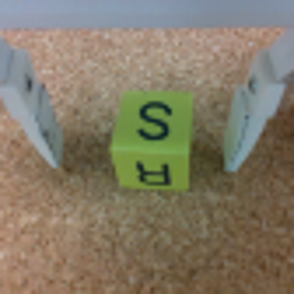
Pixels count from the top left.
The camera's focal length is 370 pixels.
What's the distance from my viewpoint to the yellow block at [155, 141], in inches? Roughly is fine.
6 inches
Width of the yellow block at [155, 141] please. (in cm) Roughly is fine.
3 centimeters
